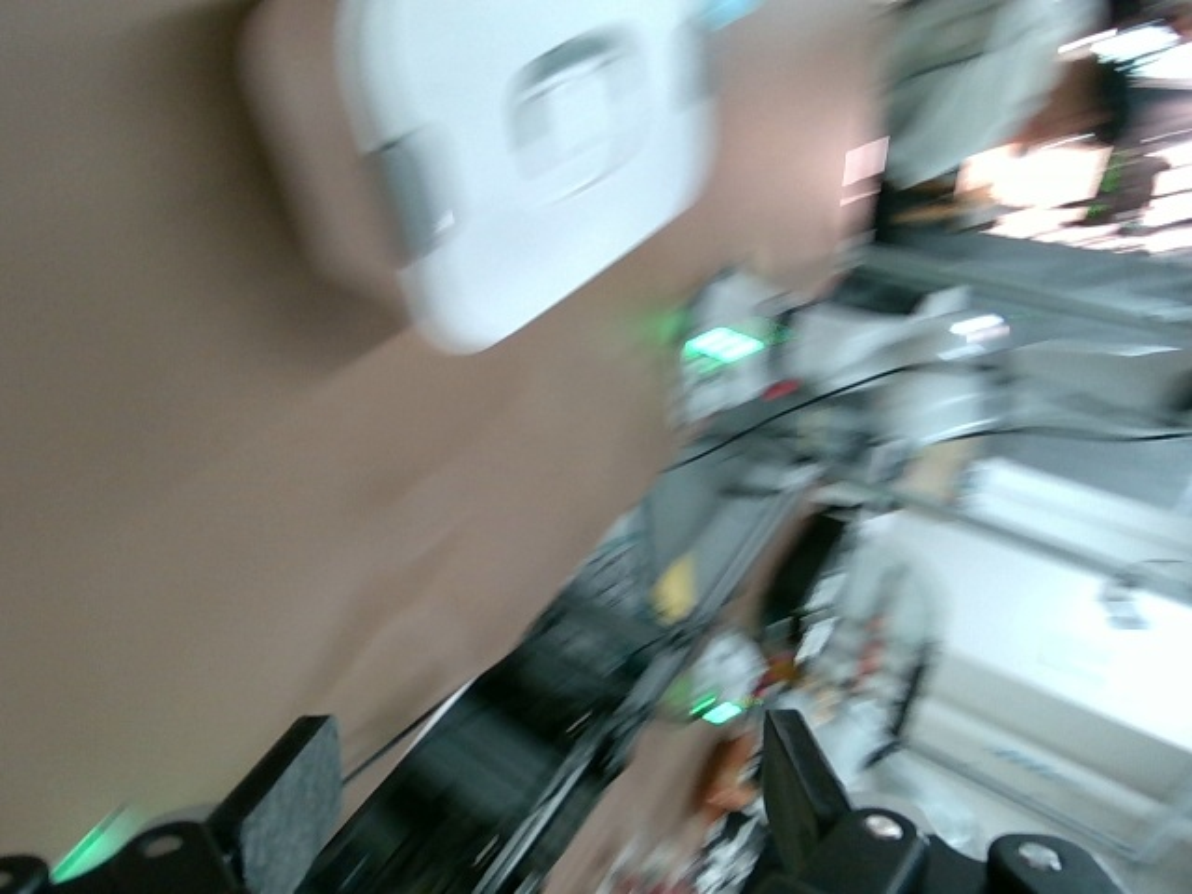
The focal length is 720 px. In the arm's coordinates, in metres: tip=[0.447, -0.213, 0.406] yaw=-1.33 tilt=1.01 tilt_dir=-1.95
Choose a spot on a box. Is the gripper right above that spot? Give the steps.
Box: pixel (513, 151)
Spot straight below the gripper: left of the picture
Error right in the picture ≈ 0.292 m
Error up in the picture ≈ 0.043 m
Picture right, in the arm's axes = (cos(yaw), sin(yaw)) = (cos(-1.33), sin(-1.33)) = (0.238, -0.971)
Picture up, in the arm's axes = (-sin(yaw), cos(yaw)) = (0.971, 0.238)
Move = error right × picture right + error up × picture up = 0.292 × (0.238, -0.971) + 0.043 × (0.971, 0.238) = (0.111, -0.273) m
Target = tip + move = (0.447, -0.213) + (0.111, -0.273) = (0.558, -0.486) m
Length of the move = √(0.111² + (-0.273)²) = 0.295 m
Lined up (within 0.02 m)? 0.295 ≥ 0.02, so no
